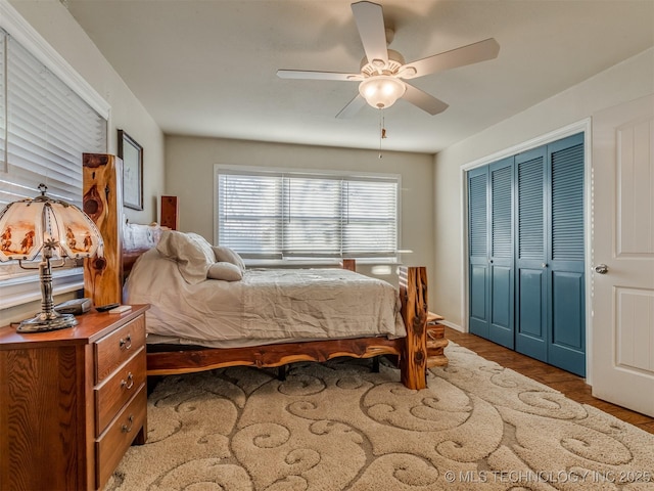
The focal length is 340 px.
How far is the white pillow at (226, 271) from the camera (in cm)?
243.0
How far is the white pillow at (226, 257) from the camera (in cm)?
307.8
